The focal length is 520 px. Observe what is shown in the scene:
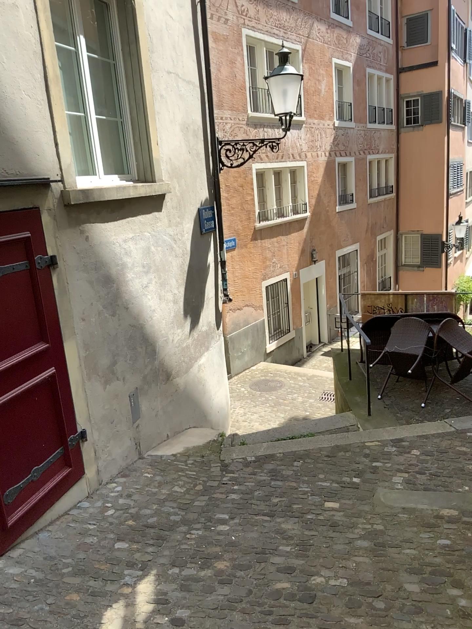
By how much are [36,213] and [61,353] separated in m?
0.95

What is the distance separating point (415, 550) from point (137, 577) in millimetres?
1564

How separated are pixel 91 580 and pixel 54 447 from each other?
1000 millimetres

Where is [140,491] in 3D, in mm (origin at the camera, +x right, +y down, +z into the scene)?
(-738, 1364, 3996)

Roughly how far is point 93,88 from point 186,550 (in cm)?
359

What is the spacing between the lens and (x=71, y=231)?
3760mm

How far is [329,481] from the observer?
4070mm

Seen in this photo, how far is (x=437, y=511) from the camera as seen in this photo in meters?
3.46

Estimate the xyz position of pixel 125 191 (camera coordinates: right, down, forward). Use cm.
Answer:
(-93, -101, 436)

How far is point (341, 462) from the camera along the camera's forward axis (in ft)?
14.8

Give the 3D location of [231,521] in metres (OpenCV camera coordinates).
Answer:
(-0.04, 1.39, 3.49)

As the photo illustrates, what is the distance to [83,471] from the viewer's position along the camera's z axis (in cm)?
388

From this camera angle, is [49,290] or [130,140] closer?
[49,290]

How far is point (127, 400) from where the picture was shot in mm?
4660

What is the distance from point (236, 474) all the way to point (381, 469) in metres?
1.19

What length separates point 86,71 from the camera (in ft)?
13.9

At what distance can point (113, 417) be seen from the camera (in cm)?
439

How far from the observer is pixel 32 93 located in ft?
11.0

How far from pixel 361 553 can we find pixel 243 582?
0.72m
